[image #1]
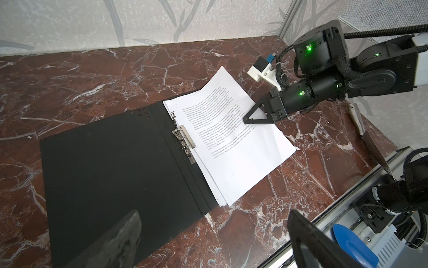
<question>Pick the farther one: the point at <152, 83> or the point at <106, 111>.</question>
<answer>point at <152, 83></answer>
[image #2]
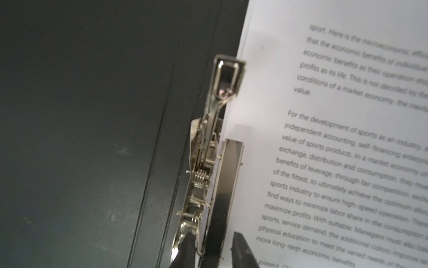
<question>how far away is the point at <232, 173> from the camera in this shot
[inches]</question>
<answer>3.7</answer>
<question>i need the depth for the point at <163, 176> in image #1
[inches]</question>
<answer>13.1</answer>
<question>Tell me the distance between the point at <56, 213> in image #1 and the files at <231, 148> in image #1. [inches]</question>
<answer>14.5</answer>
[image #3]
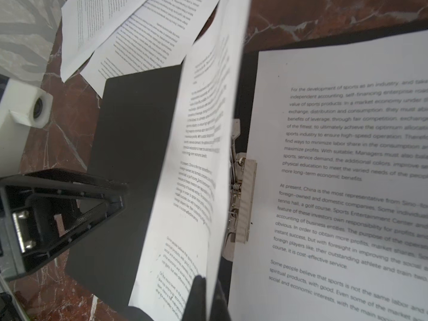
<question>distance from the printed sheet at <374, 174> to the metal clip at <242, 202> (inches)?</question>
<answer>4.0</answer>
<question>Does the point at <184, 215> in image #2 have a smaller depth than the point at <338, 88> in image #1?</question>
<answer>Yes</answer>
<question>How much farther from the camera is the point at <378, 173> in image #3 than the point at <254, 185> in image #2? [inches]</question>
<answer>2.4</answer>
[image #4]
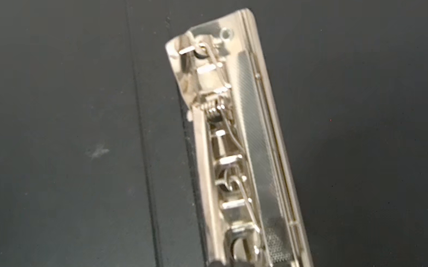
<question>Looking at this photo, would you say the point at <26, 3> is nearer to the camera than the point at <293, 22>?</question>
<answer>No</answer>
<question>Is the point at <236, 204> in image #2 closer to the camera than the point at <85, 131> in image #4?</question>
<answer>Yes</answer>
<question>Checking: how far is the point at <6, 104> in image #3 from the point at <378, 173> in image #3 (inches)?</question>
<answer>11.3</answer>
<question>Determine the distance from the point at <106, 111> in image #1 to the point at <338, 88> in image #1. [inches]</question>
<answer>20.8</answer>
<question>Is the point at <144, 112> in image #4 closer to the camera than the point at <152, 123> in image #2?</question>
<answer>No</answer>
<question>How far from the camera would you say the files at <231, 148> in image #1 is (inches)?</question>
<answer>15.8</answer>
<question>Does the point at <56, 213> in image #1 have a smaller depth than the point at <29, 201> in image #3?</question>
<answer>No</answer>
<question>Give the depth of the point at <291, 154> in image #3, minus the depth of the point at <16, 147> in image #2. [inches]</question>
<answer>2.8</answer>
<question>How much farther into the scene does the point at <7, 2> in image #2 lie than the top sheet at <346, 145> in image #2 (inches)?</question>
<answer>0.8</answer>
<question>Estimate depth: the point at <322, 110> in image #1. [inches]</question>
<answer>22.2</answer>
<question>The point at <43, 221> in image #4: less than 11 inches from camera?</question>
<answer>Yes</answer>
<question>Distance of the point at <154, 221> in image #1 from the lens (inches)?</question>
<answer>11.4</answer>
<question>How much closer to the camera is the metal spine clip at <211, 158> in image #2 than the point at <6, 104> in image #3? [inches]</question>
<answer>2.0</answer>
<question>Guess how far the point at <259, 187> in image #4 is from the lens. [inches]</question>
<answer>4.3</answer>
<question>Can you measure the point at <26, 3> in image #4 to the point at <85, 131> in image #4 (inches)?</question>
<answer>2.9</answer>
